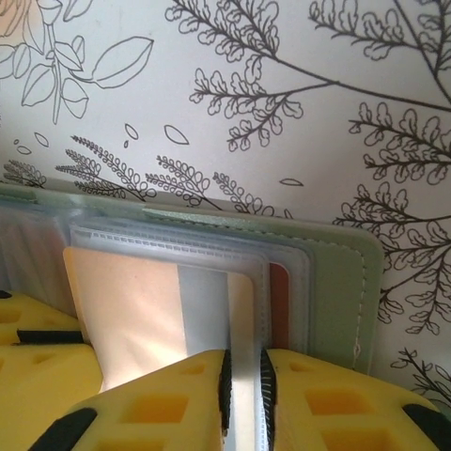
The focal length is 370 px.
**I want to know the distance between the gripper fingertips and the tan plastic credit card at (142, 305).**
3 centimeters

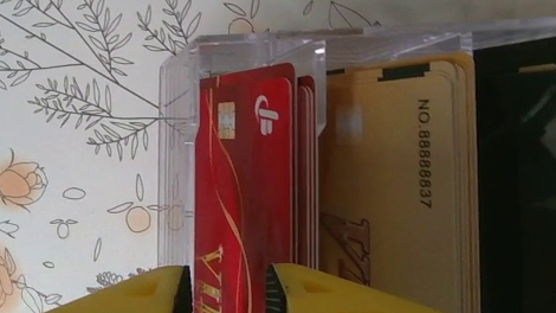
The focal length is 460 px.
**I want to know the distance between the gripper fingertips and the red credit card at (244, 183).**
4 centimeters

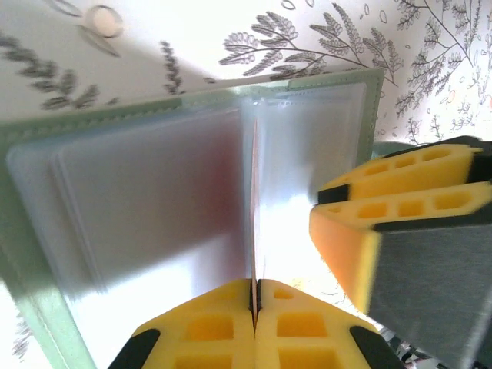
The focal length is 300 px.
**I want to know the distance between the gripper fingertips and the sage-green card holder at (46, 131).**
7 centimeters

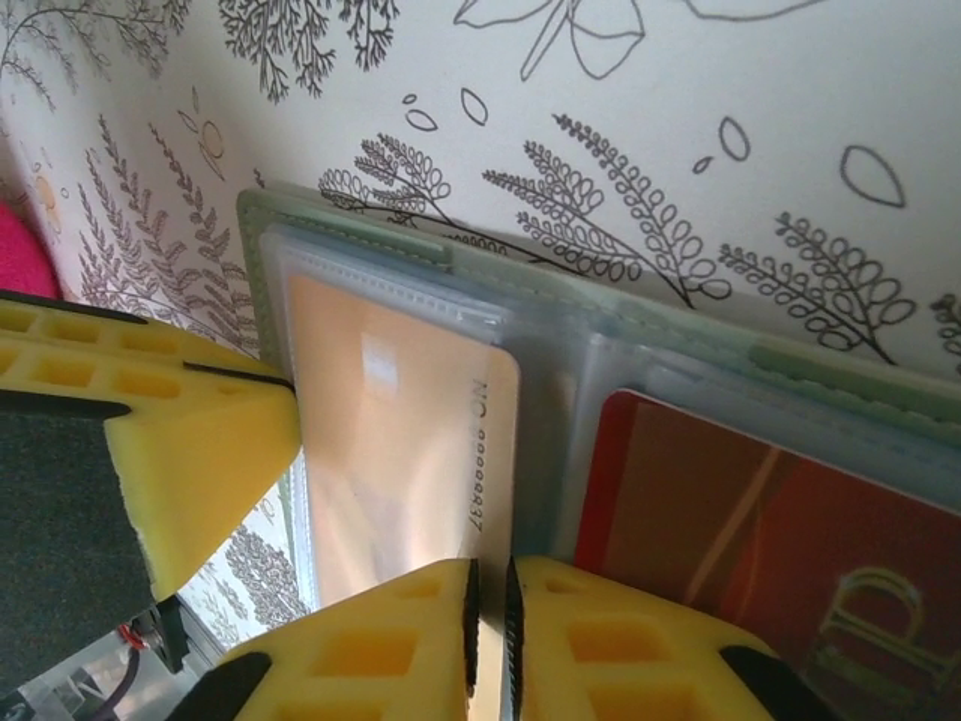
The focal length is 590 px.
**I want to know the distance between the gripper fingertips and the red card at (751, 526).**
4 centimeters

